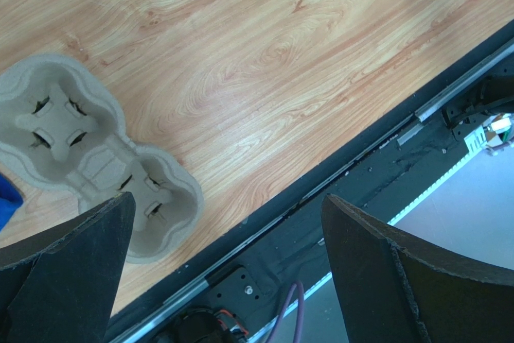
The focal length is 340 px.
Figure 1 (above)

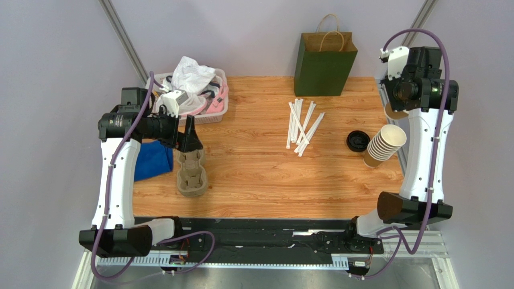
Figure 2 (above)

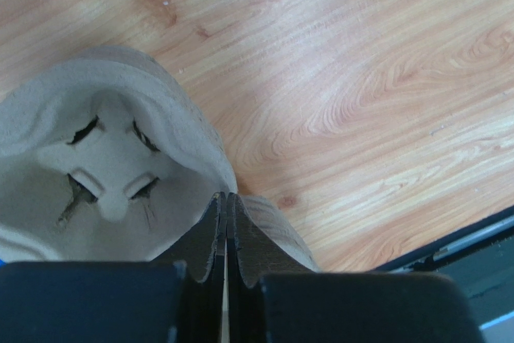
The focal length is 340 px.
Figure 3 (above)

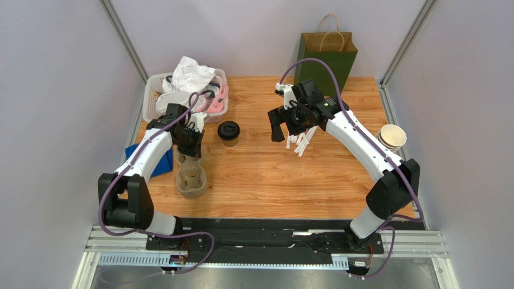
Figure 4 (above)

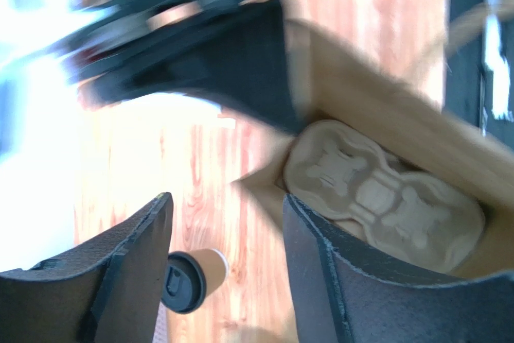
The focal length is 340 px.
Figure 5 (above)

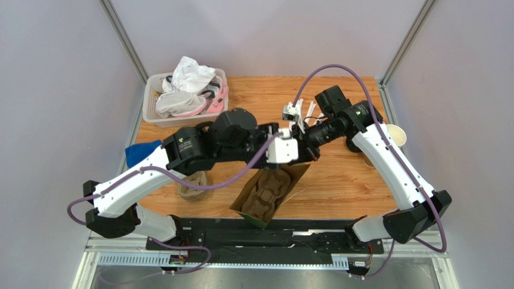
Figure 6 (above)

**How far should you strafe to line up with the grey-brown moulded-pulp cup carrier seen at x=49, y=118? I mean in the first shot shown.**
Left 17.4cm.

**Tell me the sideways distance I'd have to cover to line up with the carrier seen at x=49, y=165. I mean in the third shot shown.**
Left 8.8cm.

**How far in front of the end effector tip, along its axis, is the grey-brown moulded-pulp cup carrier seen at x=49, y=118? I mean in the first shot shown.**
Approximately 15.3cm.

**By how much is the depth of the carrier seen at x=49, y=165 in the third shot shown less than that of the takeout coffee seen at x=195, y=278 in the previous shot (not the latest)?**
29.7cm.

